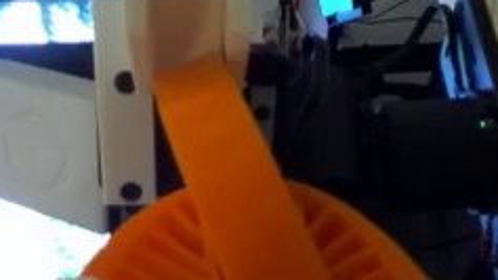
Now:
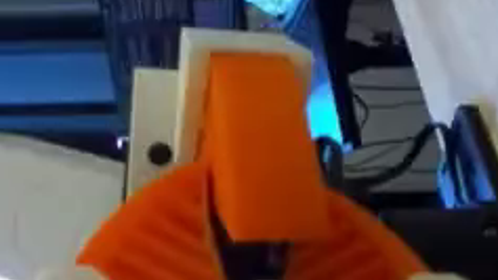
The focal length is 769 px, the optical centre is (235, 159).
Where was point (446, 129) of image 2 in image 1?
[449, 12]
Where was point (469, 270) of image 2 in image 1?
[464, 160]
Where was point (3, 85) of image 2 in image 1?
out of view
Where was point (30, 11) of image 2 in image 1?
out of view
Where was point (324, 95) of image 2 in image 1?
out of view
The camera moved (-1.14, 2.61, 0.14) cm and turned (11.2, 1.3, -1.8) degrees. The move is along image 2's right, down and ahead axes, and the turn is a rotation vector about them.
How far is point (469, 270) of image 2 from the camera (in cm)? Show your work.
Match in image 1: (464, 160)
Lens distortion: small
Corrected for the turn = (464, 160) rotated by (-11.2, -1.3, 1.8) degrees = (447, 319)
Parallax in y = 319 − 270 = 49 px
Pixels from centre = 319 − 159 = 160 px
Depth = (focal length × move down − pixels from centre × move ahead) ÷ parallax = (769 × 2.61 − 160 × 0.14) ÷ 49 = (2007.09 − 22.4) ÷ 49 = 1984.69 ÷ 49 = 40.5 cm
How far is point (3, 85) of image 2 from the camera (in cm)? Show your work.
Match in image 1: out of view, so can't triangulate
Depth ≈ 320.8 cm
